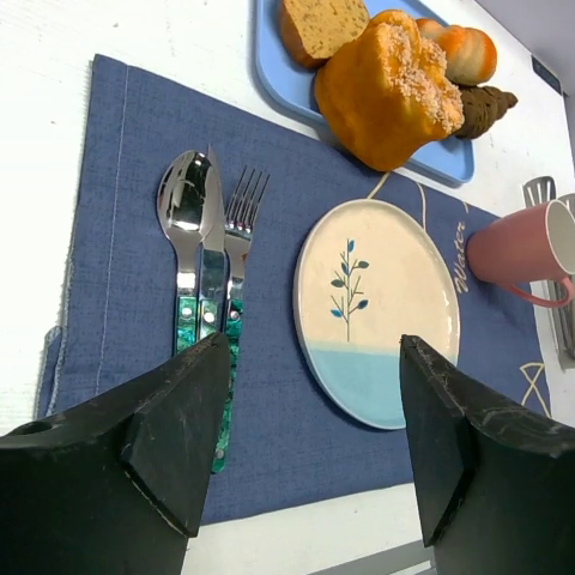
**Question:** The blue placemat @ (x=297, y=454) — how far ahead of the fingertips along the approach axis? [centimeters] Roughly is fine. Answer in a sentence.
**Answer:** Measured along the approach axis, the fingertips are short of the blue placemat @ (x=297, y=454) by 5 centimeters.

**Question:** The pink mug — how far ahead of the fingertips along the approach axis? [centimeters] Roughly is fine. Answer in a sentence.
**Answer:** Measured along the approach axis, the fingertips are short of the pink mug by 26 centimeters.

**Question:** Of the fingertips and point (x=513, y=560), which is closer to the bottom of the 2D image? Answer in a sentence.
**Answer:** Point (x=513, y=560) is nearer the bottom of the 2D image than the fingertips.

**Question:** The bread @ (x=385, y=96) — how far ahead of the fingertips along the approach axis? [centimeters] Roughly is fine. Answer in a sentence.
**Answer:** Measured along the approach axis, the fingertips are short of the bread @ (x=385, y=96) by 28 centimeters.

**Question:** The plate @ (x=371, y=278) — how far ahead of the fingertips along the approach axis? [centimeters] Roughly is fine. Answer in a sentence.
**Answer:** Measured along the approach axis, the fingertips are short of the plate @ (x=371, y=278) by 20 centimeters.

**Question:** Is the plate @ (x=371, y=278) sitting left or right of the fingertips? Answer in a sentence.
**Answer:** The lateral correction needed for the plate @ (x=371, y=278) is to the right.

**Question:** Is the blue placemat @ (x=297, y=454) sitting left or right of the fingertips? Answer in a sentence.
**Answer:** The blue placemat @ (x=297, y=454) lies to the gripper's left.

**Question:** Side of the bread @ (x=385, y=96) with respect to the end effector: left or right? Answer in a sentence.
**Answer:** For alignment with the bread @ (x=385, y=96), the direction of travel is right.

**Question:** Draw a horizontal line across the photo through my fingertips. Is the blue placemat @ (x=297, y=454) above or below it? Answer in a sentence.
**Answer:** The blue placemat @ (x=297, y=454) appears below the fingertips in the photo.

